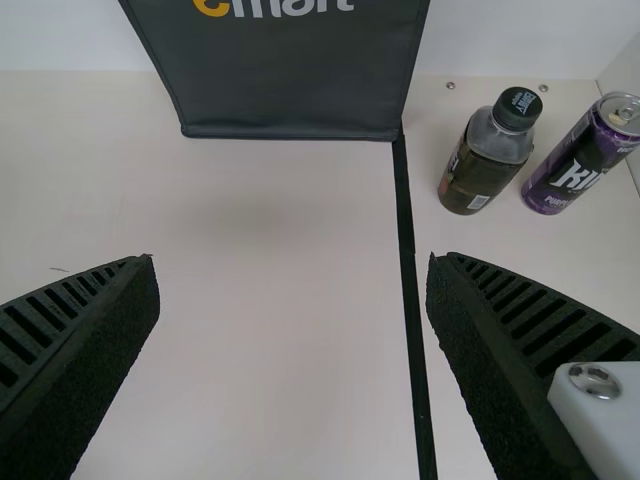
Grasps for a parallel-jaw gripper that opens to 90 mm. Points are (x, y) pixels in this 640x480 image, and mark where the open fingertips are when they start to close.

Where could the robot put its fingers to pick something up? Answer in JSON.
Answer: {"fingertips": [[475, 105], [544, 136]]}

